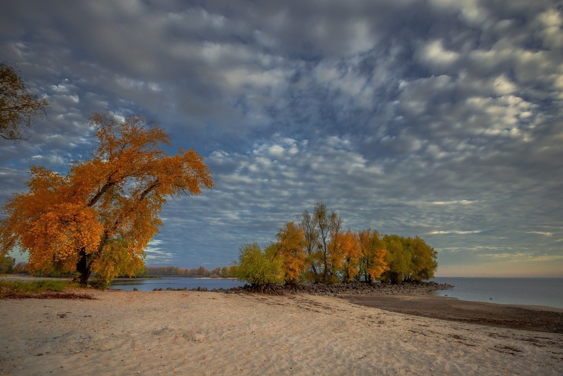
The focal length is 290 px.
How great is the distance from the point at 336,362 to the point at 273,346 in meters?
2.31

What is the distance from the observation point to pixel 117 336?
9711 mm

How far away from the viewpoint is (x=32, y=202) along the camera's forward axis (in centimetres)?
2077

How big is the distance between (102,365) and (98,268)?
20.4 metres

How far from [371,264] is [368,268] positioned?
1.04m

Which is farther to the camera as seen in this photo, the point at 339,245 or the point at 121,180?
the point at 339,245

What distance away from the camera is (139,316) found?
13016mm

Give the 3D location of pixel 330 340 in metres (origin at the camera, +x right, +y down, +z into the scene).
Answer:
(1.99, 6.25, 11.73)

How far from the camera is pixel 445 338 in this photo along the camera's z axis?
45.0 ft

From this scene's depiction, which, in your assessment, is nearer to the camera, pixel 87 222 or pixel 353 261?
pixel 87 222

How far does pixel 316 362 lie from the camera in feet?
29.5

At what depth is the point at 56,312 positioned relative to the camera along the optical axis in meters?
12.5

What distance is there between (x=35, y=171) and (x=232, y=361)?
77.3 feet

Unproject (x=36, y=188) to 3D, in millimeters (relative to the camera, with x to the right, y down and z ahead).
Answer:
(-19041, 0, 22297)

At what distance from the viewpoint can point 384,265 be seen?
213 ft

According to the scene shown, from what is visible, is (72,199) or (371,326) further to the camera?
(72,199)

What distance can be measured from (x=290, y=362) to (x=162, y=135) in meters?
23.5

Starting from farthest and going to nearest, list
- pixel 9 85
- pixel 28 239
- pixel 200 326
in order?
pixel 28 239
pixel 9 85
pixel 200 326

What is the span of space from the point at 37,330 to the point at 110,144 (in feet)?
61.6

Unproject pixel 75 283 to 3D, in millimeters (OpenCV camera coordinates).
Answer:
(-16264, 7544, 22578)

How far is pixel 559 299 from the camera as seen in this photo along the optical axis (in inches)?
1860

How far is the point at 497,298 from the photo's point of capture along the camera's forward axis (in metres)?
47.5

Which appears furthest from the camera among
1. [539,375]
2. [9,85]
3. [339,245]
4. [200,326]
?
[339,245]
